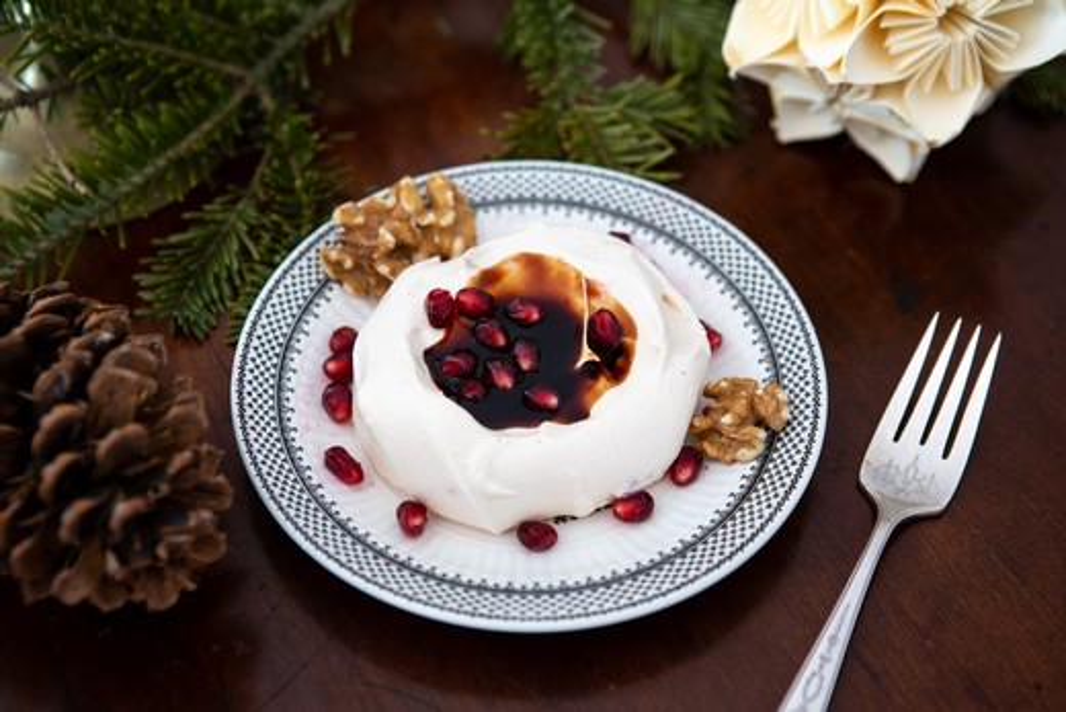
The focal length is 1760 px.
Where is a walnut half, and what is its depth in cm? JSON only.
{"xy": [398, 232], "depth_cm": 54.5}
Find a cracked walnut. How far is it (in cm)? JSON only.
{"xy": [739, 417], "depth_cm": 50.6}
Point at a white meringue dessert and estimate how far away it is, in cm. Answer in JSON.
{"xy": [484, 407], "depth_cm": 49.7}
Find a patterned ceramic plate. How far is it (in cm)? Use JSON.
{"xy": [597, 540], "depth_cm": 49.7}
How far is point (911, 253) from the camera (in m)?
0.584
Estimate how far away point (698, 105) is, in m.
0.616
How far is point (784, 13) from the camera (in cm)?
57.2
